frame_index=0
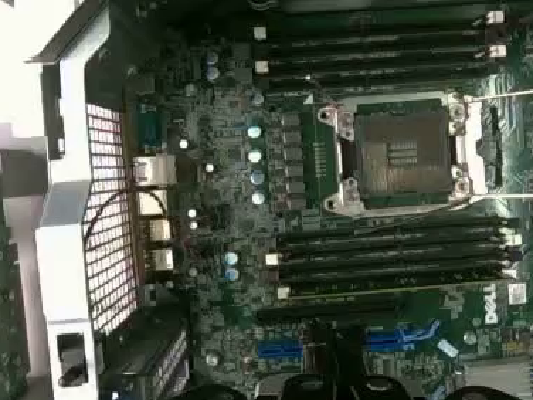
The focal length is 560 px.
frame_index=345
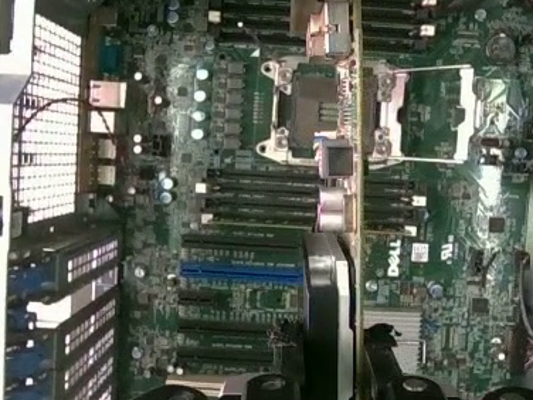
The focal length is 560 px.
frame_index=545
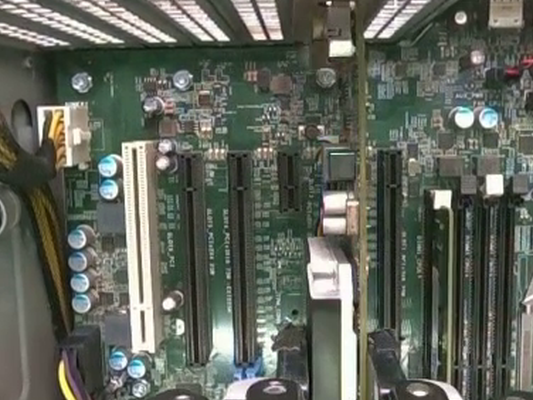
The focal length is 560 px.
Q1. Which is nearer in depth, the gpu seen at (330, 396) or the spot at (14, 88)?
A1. The gpu seen at (330, 396)

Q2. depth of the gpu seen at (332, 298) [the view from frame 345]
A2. 14.0 cm

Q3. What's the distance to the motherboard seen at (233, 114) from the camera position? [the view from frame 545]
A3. 23.3 cm

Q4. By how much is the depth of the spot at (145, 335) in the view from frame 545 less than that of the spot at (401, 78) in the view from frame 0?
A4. 10.8 cm

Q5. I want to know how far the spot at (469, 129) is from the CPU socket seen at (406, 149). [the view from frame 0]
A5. 4.1 cm

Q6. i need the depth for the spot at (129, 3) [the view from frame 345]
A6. 39.3 cm

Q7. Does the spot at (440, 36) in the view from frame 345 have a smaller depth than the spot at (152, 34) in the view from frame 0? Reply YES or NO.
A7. NO

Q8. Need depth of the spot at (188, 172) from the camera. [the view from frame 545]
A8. 22.9 cm

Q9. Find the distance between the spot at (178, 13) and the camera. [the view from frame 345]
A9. 39.0 cm

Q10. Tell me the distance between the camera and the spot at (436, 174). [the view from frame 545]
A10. 23.0 cm

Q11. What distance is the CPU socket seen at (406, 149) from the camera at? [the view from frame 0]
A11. 34.6 cm

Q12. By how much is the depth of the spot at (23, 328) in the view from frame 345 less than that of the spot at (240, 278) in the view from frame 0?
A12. 5.9 cm

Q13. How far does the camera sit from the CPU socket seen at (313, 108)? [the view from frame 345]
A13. 38.9 cm

